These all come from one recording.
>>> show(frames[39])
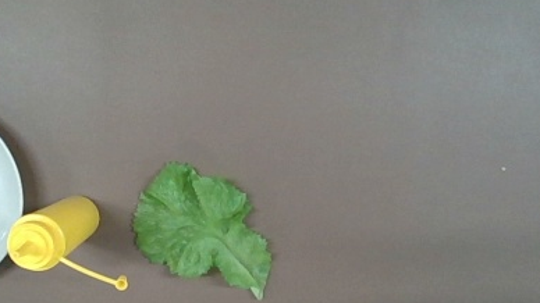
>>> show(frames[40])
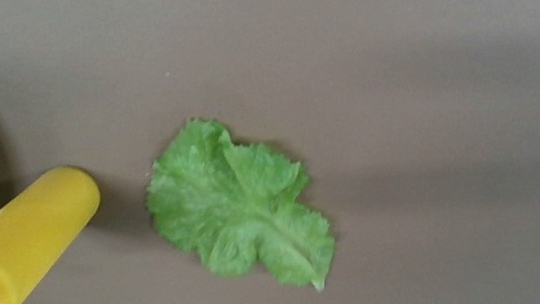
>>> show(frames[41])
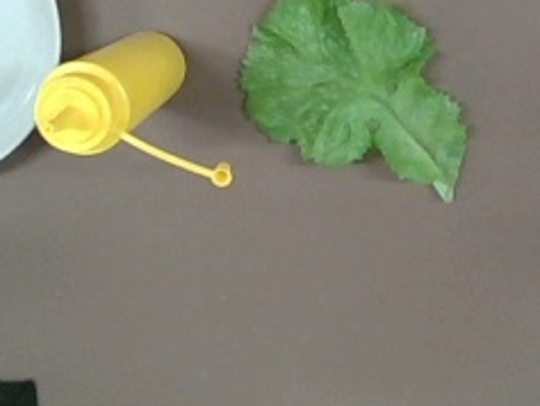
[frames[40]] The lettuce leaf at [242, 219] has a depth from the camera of 383 millimetres.
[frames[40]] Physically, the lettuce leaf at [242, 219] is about 158 millimetres in length.
